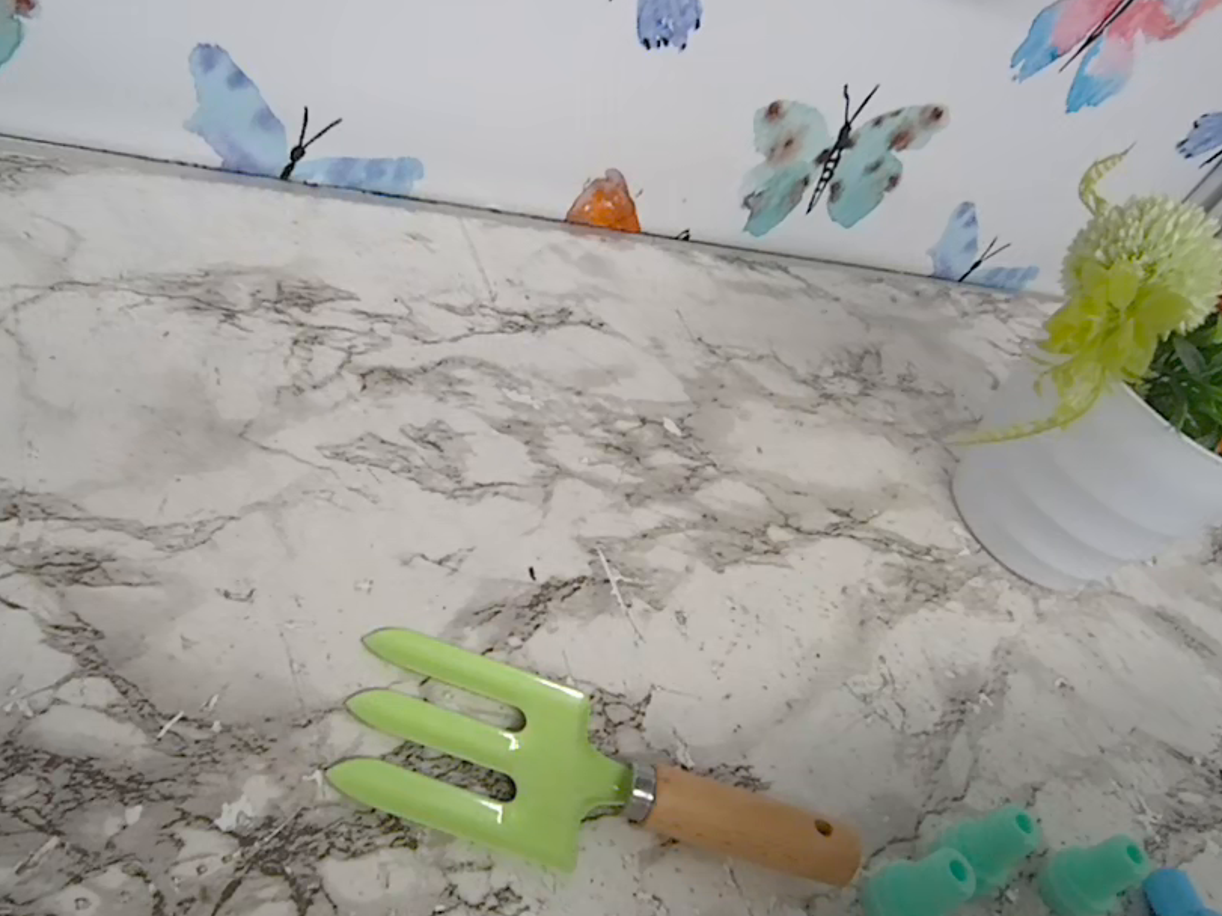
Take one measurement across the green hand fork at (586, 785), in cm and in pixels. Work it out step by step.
Actual span ~ 18.7 cm
Edge pixels: (349, 704), (852, 877)
Apparent span = sqrt((852 - 349)**2 + (877 - 704)**2) = 532 px
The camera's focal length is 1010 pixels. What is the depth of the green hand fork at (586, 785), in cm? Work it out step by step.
Depth = focal length * actual span / apparent span = 1010 * 18.7 / 532 = 35.5 cm
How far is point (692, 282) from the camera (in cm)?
60.8
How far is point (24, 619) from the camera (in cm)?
32.8
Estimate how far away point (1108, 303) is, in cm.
43.3
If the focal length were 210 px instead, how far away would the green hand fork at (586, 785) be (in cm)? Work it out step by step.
Depth = focal length * actual span / apparent span = 210 * 18.7 / 532 = 7.4 cm
